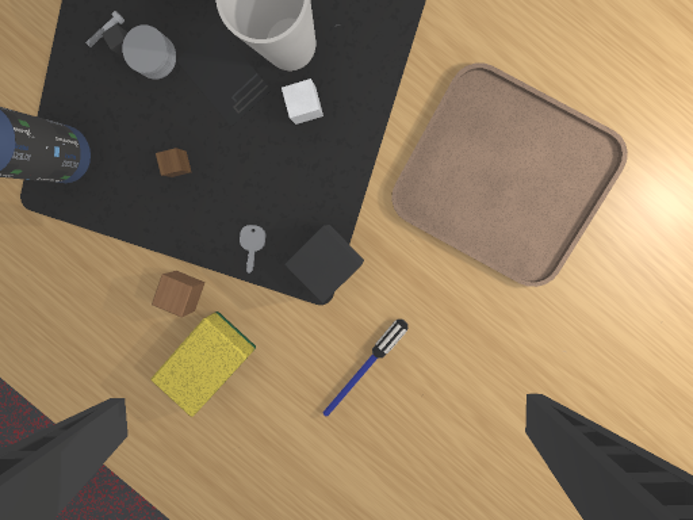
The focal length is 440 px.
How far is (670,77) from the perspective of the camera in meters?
0.409

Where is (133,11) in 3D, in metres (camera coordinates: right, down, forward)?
(-0.214, -0.249, 0.444)

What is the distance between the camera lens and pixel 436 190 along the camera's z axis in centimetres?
43.5

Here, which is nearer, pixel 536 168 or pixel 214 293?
pixel 536 168

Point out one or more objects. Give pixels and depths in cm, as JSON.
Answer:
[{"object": "tray", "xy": [508, 175], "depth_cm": 42.7}, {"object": "sponge", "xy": [203, 363], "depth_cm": 44.1}, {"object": "screwdriver", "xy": [378, 352], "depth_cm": 44.5}, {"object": "cube", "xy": [325, 263], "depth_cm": 40.2}, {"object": "cup", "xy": [272, 23], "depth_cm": 42.6}, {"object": "key", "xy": [252, 243], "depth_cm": 45.4}]

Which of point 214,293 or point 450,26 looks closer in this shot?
point 450,26

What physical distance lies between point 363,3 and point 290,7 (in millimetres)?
71

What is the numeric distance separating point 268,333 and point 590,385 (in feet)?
1.086

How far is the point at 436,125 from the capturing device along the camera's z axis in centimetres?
42.9

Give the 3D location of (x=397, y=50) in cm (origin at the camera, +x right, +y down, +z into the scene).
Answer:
(4.9, -20.1, 42.5)

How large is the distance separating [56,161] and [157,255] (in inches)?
4.96

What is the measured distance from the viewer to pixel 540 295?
0.439 m

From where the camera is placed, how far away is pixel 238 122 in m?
0.446

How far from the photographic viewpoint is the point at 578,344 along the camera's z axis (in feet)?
1.445

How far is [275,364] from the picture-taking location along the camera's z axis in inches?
18.56

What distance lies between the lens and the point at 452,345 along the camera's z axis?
452mm

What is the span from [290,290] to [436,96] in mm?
240
